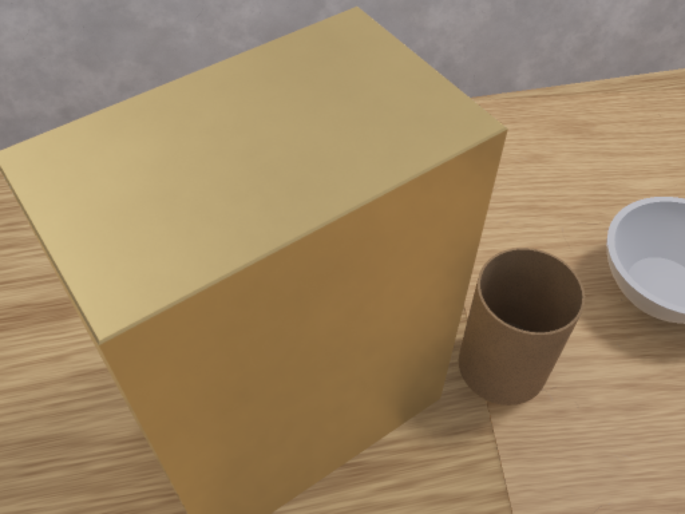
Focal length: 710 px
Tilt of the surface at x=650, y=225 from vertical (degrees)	29°
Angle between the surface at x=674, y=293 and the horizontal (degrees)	0°
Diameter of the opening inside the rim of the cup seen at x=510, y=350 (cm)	5.5 cm
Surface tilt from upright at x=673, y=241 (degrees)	35°
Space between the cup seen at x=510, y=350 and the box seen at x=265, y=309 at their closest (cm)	1.9 cm
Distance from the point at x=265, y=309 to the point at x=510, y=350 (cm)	18.4 cm
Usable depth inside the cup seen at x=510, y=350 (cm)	7.5 cm
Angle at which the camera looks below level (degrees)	52°
